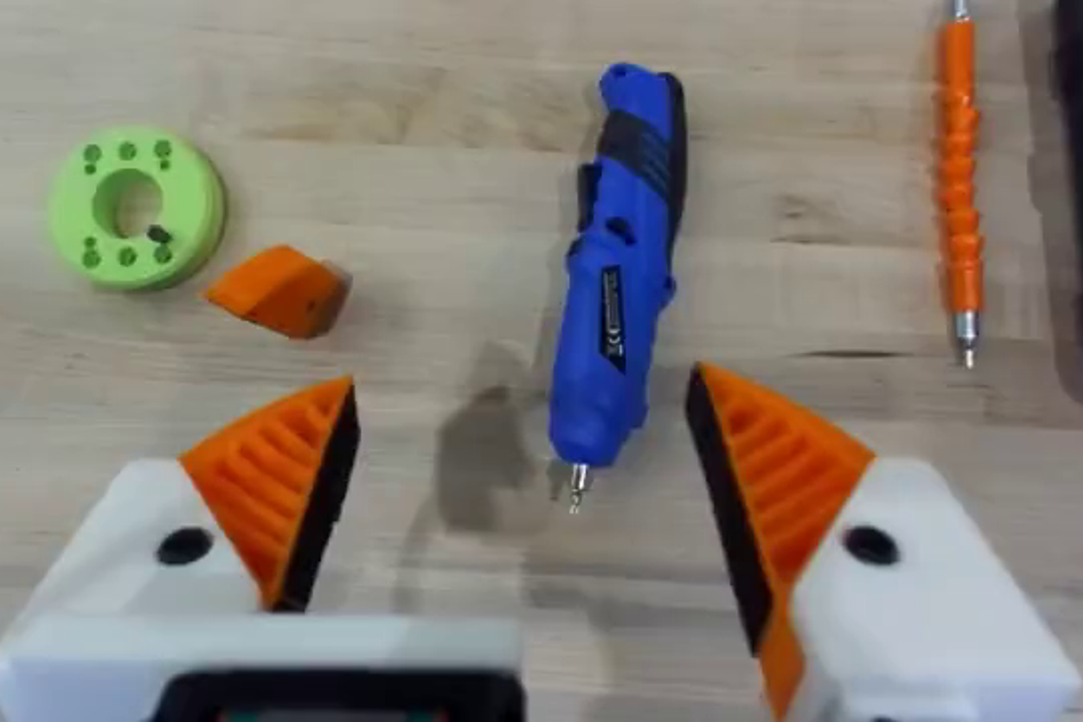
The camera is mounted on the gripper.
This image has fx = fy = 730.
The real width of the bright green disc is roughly 9.2 centimeters.
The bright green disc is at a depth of 40.7 centimeters.
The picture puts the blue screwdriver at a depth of 35.0 centimeters.
